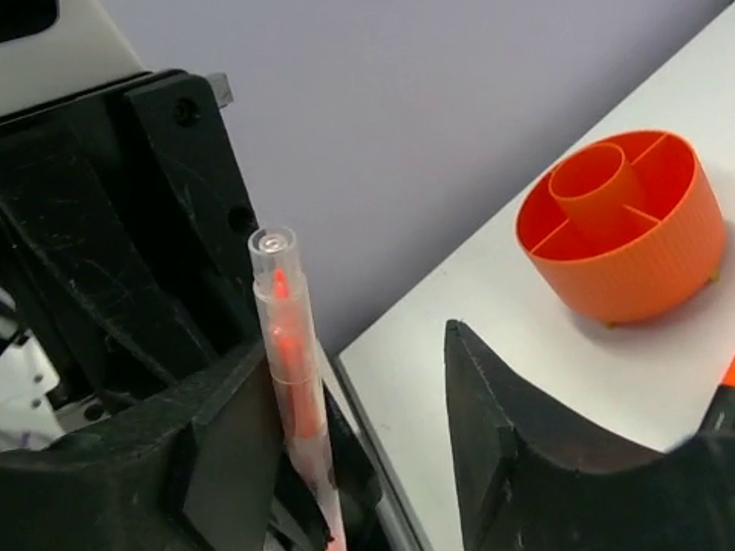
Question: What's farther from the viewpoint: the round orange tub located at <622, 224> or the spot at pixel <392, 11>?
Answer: the spot at pixel <392, 11>

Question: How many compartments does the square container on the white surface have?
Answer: The container is round, not square.

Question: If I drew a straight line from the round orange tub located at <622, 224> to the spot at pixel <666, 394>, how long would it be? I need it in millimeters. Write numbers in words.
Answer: one hundred twenty-nine millimetres

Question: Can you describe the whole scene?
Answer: The view is tilted, with dark gripper jaws along the bottom and a slim, clear object with a reddish inside standing near the left jaw. An orange container with inner dividers sits on a white surface to the right. Black and white equipment fills the left side, and a plain grayish wall is behind.

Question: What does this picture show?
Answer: It shows a robot gripper's dark jaws near a slim translucent tube-like object, with an orange container on a white surface.

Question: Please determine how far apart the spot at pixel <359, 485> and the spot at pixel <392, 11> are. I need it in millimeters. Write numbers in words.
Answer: six hundred four millimetres

